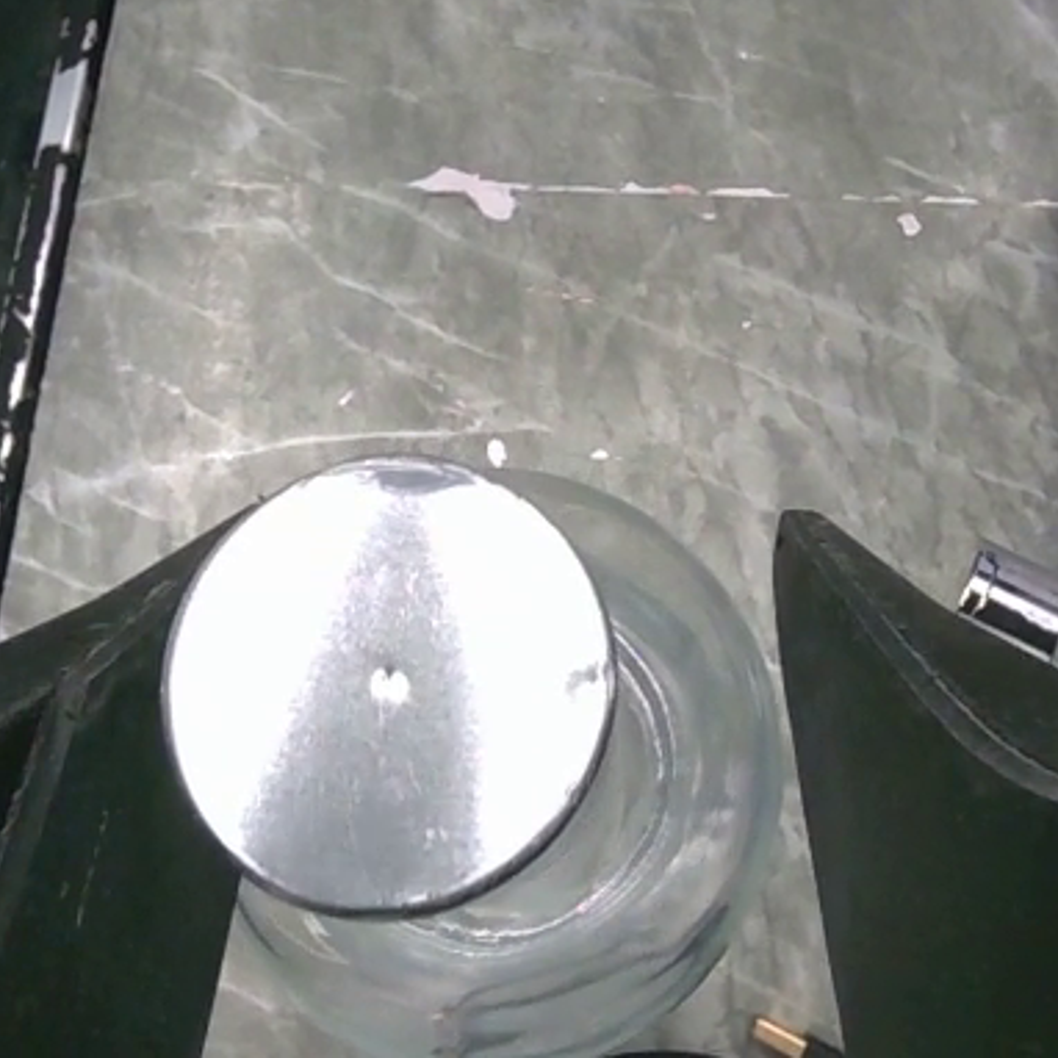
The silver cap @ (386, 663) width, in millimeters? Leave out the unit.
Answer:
30
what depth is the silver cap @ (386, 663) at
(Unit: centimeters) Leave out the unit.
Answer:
8.3
